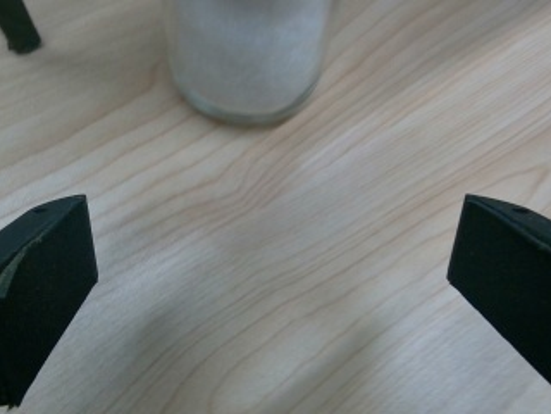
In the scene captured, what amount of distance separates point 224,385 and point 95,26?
0.689 feet

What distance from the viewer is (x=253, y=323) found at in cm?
15.2

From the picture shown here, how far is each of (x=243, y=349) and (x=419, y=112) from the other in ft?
0.52

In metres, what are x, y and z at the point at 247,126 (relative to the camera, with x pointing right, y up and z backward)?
(-0.015, 0.042, -0.196)

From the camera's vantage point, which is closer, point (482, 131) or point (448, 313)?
point (448, 313)

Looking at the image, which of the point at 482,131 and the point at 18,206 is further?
the point at 482,131

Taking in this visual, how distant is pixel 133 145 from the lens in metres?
0.18

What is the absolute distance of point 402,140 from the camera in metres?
0.20

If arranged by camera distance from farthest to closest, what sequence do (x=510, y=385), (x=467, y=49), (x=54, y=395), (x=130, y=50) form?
(x=467, y=49), (x=130, y=50), (x=510, y=385), (x=54, y=395)

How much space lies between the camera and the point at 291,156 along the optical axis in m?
0.19

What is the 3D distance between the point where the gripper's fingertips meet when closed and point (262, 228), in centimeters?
5.8

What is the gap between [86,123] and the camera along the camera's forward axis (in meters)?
0.18

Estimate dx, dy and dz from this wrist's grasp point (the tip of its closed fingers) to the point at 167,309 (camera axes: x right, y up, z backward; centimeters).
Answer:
(-4.3, -3.4, -3.6)

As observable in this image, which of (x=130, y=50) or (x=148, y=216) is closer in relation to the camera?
(x=148, y=216)

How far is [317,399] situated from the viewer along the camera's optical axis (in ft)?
0.47

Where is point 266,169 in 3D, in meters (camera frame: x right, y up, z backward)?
(-0.005, 0.018, -0.186)

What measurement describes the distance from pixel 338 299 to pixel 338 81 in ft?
0.41

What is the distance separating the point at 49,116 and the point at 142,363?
0.13 meters

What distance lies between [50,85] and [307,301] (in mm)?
174

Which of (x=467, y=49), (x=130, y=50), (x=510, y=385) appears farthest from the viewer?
(x=467, y=49)

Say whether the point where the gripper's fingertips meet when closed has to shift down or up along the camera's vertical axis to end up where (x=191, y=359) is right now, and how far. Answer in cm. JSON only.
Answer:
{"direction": "down", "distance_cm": 5.2}

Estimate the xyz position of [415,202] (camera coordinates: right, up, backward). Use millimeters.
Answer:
(67, 2, -188)

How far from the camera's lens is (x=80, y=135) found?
18.1cm

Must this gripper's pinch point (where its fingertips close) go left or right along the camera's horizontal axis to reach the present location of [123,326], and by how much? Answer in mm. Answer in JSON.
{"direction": "left", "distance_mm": 60}

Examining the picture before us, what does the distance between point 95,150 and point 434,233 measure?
0.17 meters

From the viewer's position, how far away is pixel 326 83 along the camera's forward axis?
21.5 centimetres

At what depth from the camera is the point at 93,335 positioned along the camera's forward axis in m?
0.14
